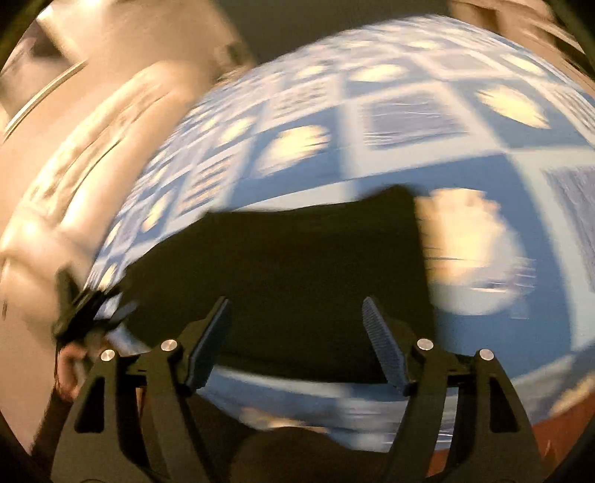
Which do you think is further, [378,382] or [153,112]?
[153,112]

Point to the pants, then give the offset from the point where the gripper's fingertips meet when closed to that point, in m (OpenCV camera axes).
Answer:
(297,260), offset (-0.001, -0.014, 0.118)

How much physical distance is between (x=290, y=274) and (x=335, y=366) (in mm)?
107

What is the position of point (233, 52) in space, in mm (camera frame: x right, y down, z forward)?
(-781, -2288, 2023)

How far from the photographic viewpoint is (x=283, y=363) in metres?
0.196

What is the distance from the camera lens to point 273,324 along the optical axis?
220 millimetres

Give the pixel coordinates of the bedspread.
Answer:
(427, 170)

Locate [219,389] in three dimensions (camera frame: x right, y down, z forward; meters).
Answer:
(-0.096, 0.184, 0.224)

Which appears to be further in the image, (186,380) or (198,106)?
(198,106)

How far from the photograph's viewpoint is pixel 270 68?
1054 millimetres

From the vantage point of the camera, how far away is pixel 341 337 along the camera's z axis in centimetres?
18.5

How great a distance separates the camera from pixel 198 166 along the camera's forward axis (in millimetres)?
617

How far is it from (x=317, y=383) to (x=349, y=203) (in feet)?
0.653

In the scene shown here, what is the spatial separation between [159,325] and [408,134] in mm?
483

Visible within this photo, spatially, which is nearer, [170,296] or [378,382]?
[378,382]

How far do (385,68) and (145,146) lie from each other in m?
1.315

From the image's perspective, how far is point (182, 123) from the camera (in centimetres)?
126.0

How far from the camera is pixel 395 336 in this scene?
0.257ft

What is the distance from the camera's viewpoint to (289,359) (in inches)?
7.68
